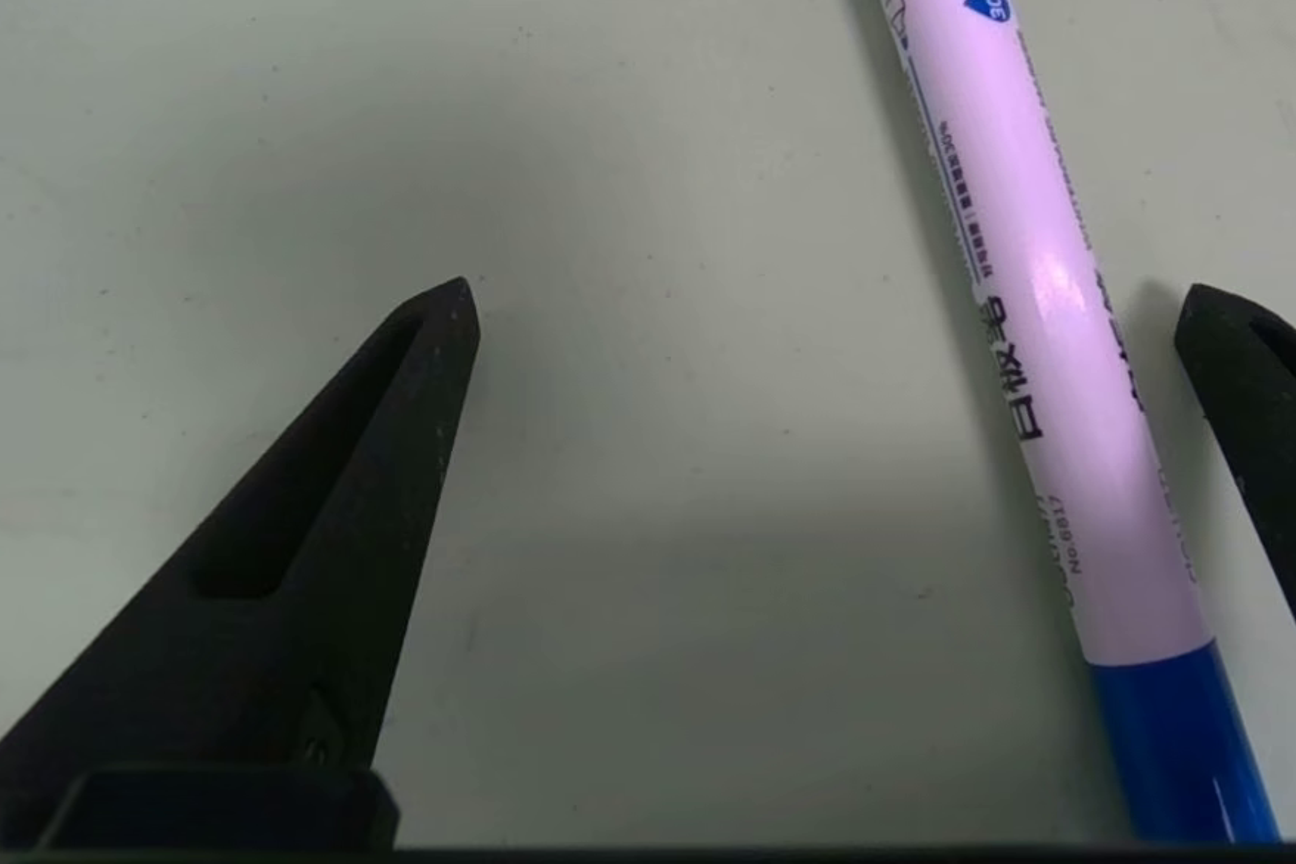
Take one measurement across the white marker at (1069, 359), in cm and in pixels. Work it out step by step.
Actual span ≈ 1.6 cm
Opposite edges: (1000, 382), (1123, 343)
Span in pixels = √((1123 − 1000)² + (382 − 343)²) = 129 px
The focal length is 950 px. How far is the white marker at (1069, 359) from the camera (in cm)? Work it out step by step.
Depth = focal length × actual span ÷ span in pixels = 950 × 1.6 ÷ 129 = 11.8 cm
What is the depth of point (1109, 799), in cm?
12.2
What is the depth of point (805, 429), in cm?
13.2
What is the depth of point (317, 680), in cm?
7.6
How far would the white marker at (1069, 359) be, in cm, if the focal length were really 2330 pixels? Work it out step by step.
Depth = focal length × actual span ÷ span in pixels = 2330 × 1.6 ÷ 129 = 28.9 cm
